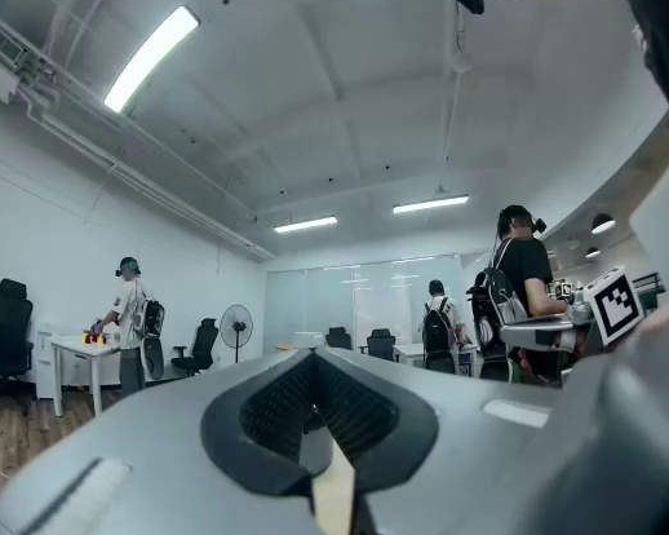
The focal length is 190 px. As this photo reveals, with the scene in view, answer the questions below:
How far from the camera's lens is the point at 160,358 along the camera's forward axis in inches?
58.31

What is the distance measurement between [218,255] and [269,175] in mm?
1998

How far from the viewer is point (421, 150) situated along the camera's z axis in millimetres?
3033

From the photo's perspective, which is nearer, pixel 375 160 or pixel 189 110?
pixel 189 110

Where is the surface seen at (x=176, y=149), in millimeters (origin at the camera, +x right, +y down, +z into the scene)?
(-2708, -2050, 2386)

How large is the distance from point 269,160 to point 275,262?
2.704m

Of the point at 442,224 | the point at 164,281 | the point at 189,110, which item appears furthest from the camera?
the point at 442,224

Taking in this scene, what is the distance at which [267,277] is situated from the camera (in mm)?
5029

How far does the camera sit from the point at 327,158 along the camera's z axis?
3196 mm

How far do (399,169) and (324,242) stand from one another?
2397 millimetres

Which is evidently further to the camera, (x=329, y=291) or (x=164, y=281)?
(x=329, y=291)

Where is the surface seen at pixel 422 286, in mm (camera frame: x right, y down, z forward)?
(1874, 405, 3988)

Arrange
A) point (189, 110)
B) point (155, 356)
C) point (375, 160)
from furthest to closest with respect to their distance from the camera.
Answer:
point (375, 160) > point (189, 110) > point (155, 356)

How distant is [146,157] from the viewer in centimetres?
204.4

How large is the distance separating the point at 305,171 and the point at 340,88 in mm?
1701

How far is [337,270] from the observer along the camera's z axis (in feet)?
14.974

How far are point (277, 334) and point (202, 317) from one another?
6.200 feet

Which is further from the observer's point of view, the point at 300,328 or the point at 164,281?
the point at 300,328

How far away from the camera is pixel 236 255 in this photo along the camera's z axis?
4.254 m

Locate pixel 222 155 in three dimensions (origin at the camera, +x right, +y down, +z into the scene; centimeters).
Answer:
(-194.8, -198.2, 279.5)

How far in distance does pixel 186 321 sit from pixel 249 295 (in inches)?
71.07

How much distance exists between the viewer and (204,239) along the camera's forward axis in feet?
11.074

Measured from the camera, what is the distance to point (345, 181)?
371.2 centimetres
